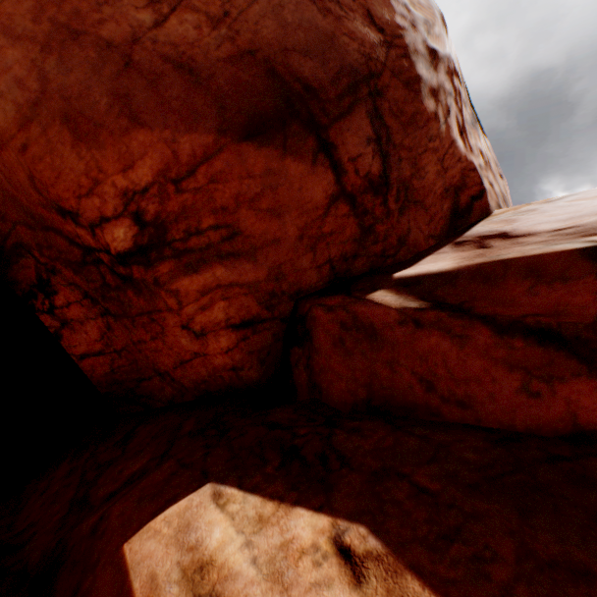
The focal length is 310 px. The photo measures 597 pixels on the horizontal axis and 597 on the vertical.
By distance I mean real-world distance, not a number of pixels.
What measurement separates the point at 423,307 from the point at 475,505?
233cm

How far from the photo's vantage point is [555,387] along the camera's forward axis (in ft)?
11.1

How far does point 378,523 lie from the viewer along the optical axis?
286 cm

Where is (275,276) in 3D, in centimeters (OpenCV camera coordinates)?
(-41, -39, 551)

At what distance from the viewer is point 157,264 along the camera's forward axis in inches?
192

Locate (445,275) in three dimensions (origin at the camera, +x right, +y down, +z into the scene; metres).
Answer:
(2.23, -0.35, 4.79)

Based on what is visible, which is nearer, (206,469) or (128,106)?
(206,469)

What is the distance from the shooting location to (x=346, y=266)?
601cm

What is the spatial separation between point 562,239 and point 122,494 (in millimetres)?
6946

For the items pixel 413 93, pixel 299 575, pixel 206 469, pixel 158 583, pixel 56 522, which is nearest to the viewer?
pixel 299 575

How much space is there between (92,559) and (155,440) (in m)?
1.80

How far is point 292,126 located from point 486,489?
4.99 m

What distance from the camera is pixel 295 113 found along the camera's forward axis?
4.69 meters

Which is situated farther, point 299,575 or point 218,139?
point 218,139

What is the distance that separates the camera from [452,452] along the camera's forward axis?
3.26 meters

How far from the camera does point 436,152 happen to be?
6.39m

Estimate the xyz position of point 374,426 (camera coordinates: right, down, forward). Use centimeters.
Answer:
(95, 160, 391)

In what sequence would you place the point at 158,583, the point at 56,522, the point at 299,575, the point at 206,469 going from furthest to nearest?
the point at 56,522 → the point at 206,469 → the point at 158,583 → the point at 299,575

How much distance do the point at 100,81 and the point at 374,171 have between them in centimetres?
429

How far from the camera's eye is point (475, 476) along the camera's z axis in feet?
9.78

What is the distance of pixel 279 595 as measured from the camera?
248 centimetres

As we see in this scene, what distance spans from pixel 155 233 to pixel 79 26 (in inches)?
116

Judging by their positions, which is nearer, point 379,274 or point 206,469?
point 206,469
